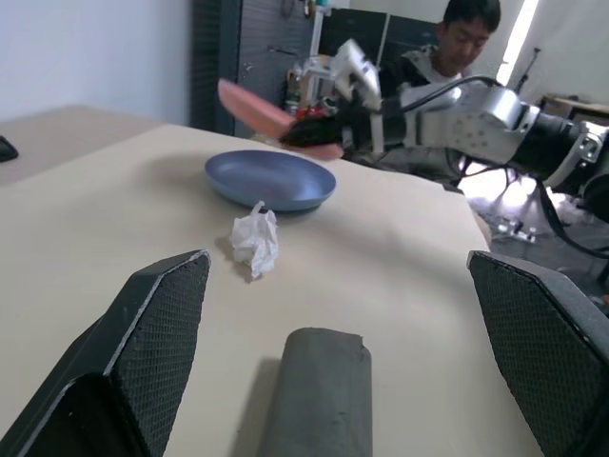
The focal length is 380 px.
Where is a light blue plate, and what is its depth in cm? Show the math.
Pixel: (269, 179)
Edges: (206, 172), (334, 189)
Apparent span = √((334 - 206)² + (189 - 172)²) = 129 px
Physical span ≈ 17.9 cm
Distance from the camera = focal length × physical span / apparent span = 380 × 17.9 / 129 = 52.7 cm
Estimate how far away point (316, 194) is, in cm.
53.9
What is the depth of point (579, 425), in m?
0.062
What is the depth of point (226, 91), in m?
0.493
